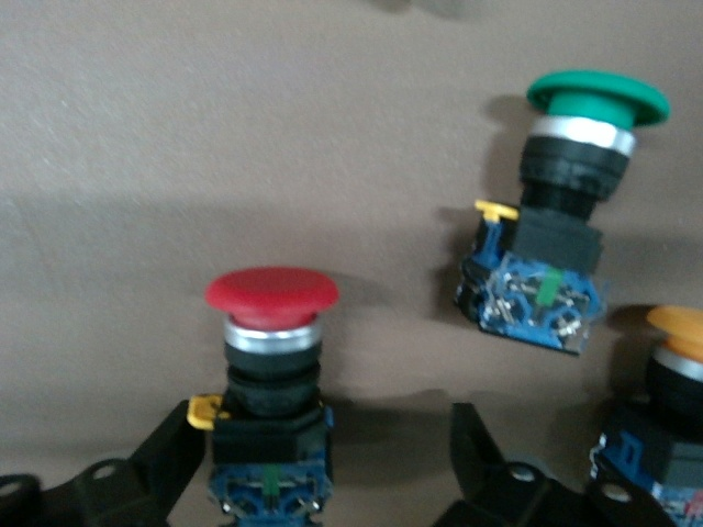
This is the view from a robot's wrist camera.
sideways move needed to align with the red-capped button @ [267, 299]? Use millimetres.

left: 13 mm

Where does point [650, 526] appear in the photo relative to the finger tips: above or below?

below

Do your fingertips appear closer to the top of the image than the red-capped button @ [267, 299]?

no

